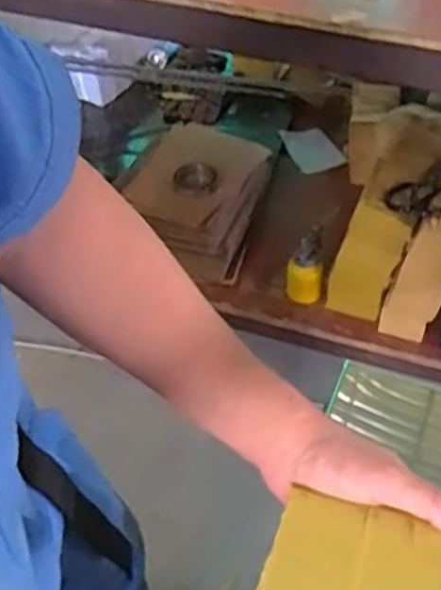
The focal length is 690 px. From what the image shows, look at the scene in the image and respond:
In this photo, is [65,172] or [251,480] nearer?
[65,172]

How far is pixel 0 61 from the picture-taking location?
1.065 feet

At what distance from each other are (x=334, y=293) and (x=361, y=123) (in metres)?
0.365

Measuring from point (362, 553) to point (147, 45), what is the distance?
4.782 feet

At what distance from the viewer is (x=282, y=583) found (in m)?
0.381

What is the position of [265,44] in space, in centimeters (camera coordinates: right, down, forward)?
(5.4, -29.2, 81.6)

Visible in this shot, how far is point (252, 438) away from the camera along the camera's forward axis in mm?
416

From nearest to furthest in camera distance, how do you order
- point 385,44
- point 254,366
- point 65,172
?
point 65,172 → point 254,366 → point 385,44

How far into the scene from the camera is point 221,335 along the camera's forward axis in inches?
16.44

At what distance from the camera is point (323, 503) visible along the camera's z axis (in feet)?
1.335

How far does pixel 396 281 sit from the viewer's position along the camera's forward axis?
1.084 metres

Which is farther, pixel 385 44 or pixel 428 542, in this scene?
pixel 385 44

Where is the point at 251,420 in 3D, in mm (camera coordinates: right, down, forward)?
(19, 75, 413)

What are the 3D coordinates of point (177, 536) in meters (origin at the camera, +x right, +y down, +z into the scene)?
(-0.075, 0.436, 1.246)

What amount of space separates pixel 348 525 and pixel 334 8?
0.622m

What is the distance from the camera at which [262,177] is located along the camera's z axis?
4.294 feet

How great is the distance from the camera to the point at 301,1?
31.97 inches

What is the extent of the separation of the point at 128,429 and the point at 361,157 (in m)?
0.687

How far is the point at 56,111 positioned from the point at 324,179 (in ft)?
3.641

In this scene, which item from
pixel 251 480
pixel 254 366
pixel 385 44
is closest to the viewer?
pixel 254 366

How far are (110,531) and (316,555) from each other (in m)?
0.211

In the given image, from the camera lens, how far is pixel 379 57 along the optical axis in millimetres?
764
